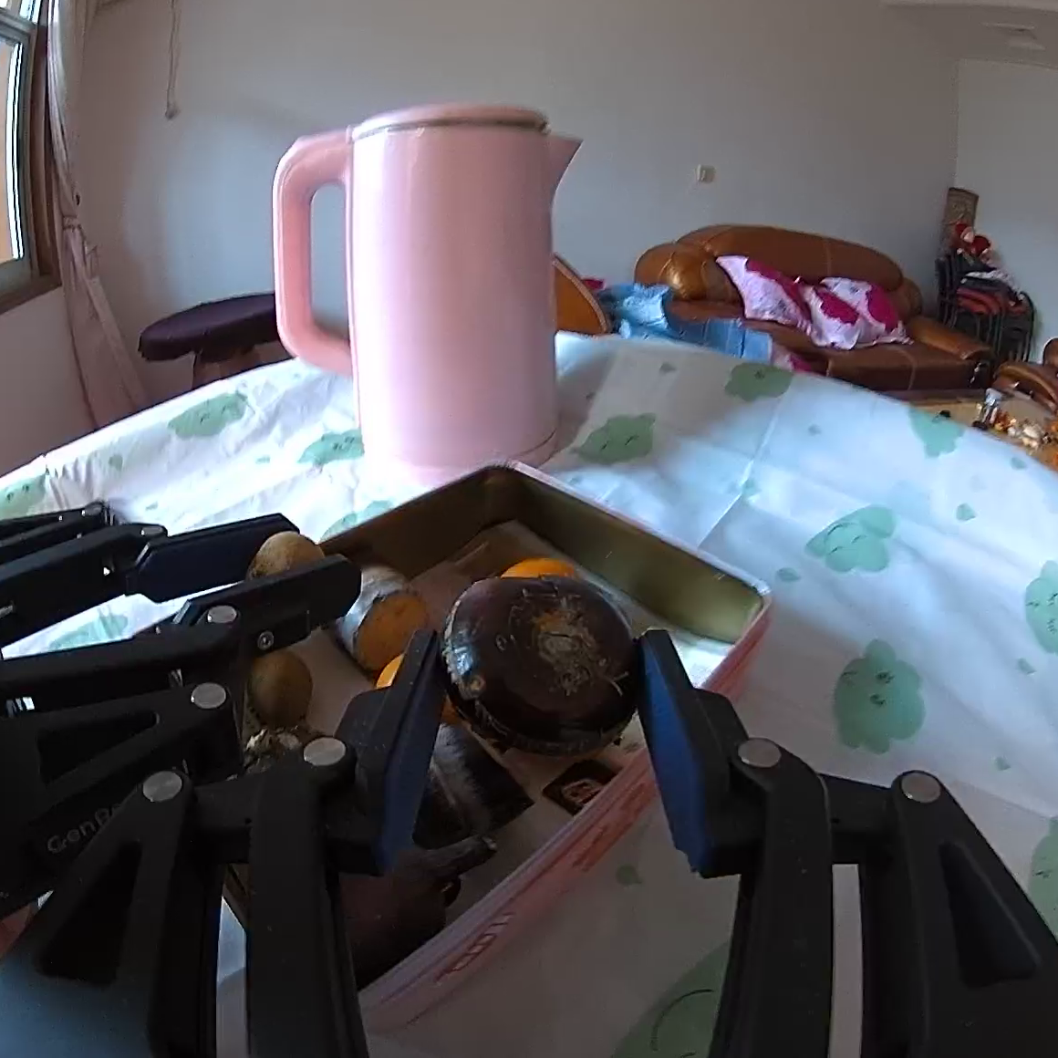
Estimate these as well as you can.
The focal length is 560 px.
The dark brown round fruit at (542, 656) — how wide is it in reality (cm)?
Answer:
3.7
Tell me the distance from the camera to the dark brown round fruit at (542, 656). [cm]
Answer:
10.4
